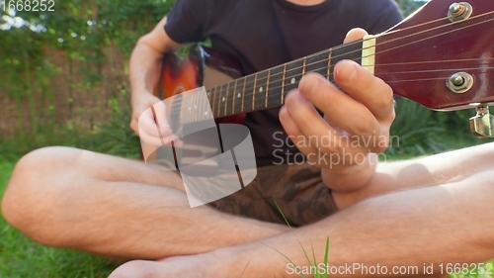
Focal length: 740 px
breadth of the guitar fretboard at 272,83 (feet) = 0.2
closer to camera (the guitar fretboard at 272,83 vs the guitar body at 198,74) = guitar fretboard
